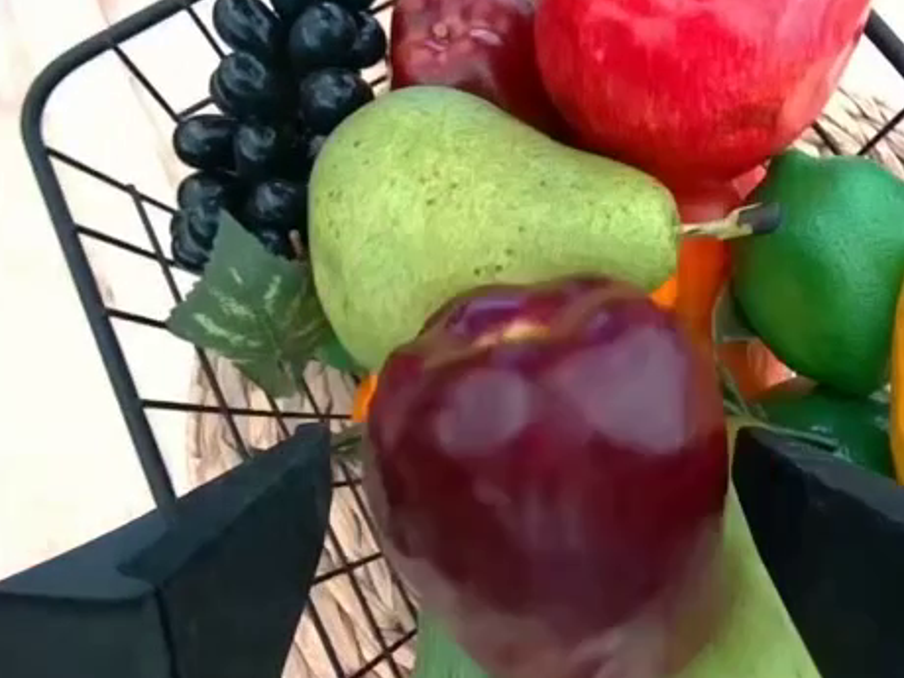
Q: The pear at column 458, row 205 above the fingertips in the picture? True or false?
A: True.
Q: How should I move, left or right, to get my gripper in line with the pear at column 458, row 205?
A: I'm going with left.
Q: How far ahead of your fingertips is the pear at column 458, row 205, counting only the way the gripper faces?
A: About 0.046 m along the axis.
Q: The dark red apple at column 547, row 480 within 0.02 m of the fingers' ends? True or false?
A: True.
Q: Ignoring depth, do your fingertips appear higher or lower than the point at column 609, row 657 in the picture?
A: The fingertips are higher in the picture.
